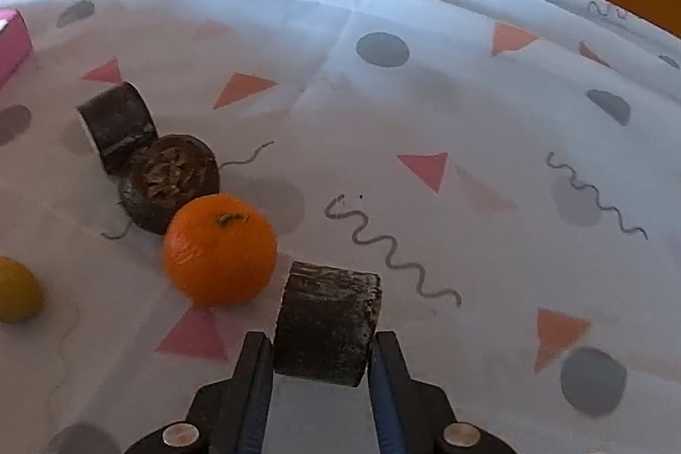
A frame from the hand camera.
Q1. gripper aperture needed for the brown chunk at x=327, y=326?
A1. 1.0 inches

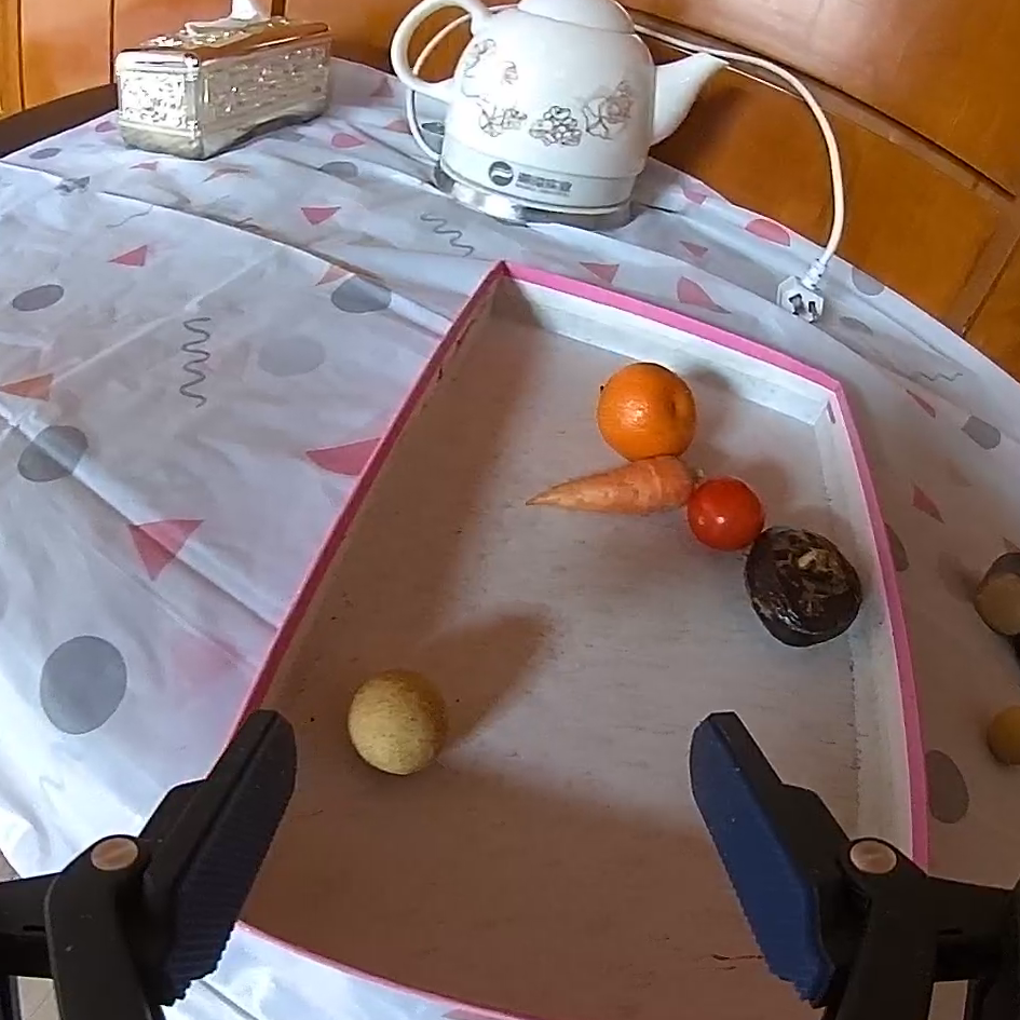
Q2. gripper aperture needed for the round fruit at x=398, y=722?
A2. 1.0 inches

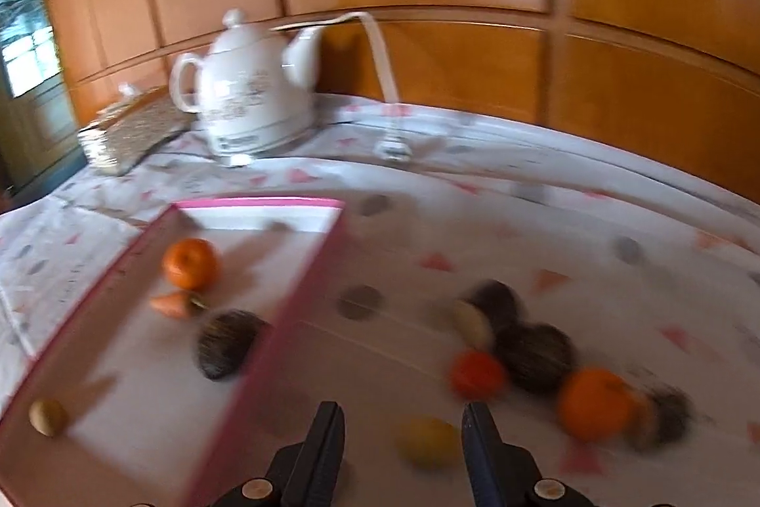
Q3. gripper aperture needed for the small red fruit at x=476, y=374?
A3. 1.1 inches

